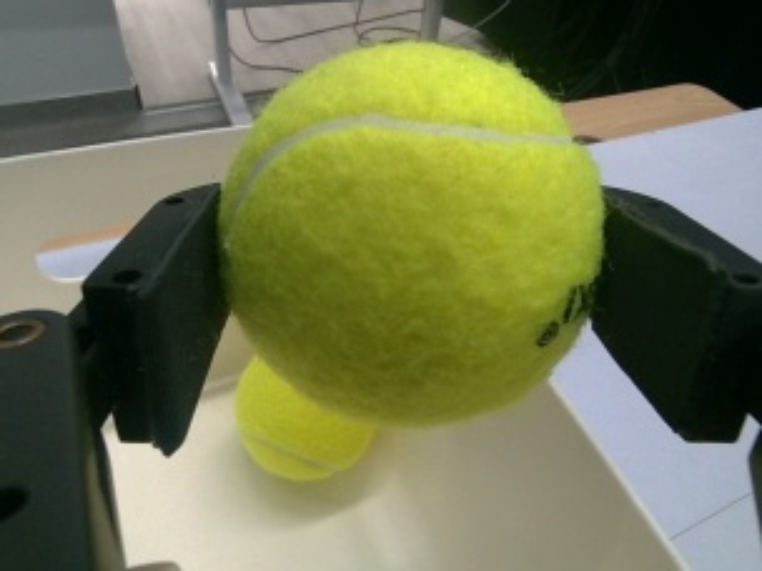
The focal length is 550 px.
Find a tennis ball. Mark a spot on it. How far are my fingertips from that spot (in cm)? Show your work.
Where the fingertips would meet: at (394, 247), depth ~ 10.8 cm
Tennis ball: at (414, 226), depth ~ 8.0 cm
Forward = object depth - fingertip depth = 8.0 - 10.8 = -2.8 cm
Right of the fingertips ~ 0.2 cm
Down from the fingertips ~ -0.2 cm
Straight-line distance = sqrt(forward**2 + right**2 + down**2) = sqrt((-2.8)**2 + 0.2**2 + (-0.2)**2) = 2.8 cm
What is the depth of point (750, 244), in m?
0.438
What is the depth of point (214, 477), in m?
0.262
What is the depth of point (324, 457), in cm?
23.3
